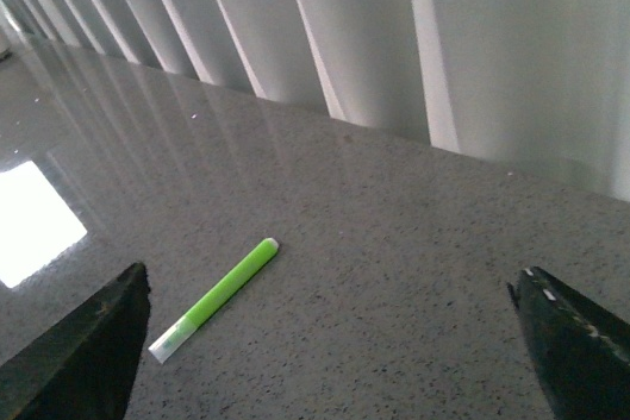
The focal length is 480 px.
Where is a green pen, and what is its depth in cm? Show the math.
Location: (175, 336)
Opposite edges: (155, 355), (274, 240)
Apparent size = √((274 − 155)² + (355 − 240)²) = 165 px
Real size ≈ 13.5 cm
Depth = focal length × real size ÷ apparent size = 480 × 13.5 ÷ 165 = 39.3 cm
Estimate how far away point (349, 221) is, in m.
0.43
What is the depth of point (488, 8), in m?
0.36
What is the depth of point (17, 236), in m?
0.57
